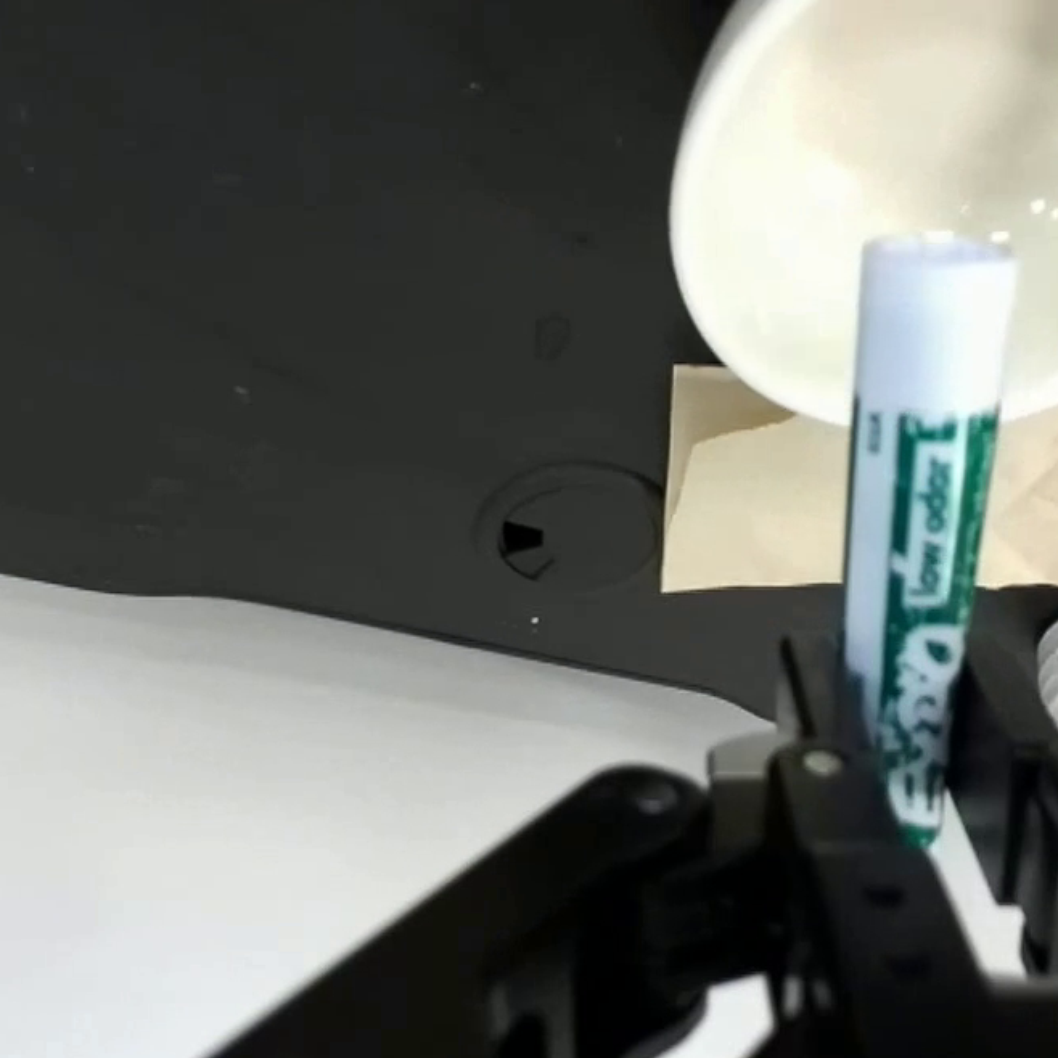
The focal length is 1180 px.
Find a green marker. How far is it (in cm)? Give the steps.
Pixel: (922, 531)
Opposite edges: (846, 531), (980, 548)
Size in pixels = √((980 - 846)² + (548 - 531)²) = 135 px
Actual size ≈ 1.6 cm
Depth = focal length · actual size / size in pixels = 1180 · 1.6 / 135 = 14.0 cm
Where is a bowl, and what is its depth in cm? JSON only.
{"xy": [1002, 179], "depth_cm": 30.1}
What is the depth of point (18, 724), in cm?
45.6
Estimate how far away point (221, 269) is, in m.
0.313
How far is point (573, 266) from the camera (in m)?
0.325
